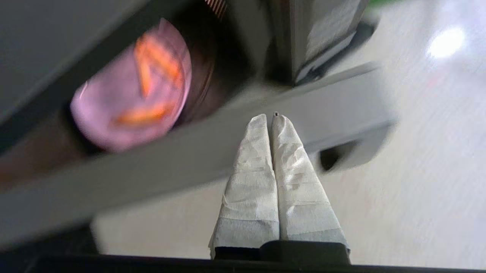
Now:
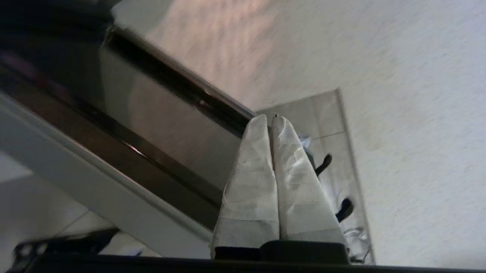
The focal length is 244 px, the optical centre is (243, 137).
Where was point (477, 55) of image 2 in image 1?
[451, 176]
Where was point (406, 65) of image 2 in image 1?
[390, 193]
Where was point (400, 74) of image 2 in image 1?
[387, 201]
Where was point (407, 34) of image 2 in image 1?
[381, 167]
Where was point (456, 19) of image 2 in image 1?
[419, 150]
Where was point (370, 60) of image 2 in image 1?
[355, 193]
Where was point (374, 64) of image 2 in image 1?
[360, 196]
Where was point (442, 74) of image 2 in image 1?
[427, 196]
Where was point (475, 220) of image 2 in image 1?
out of view
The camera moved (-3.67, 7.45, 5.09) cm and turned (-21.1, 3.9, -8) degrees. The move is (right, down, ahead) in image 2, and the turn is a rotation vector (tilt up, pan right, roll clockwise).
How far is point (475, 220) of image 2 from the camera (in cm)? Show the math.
Match in image 1: out of view, so can't triangulate
Depth ≈ 39.2 cm
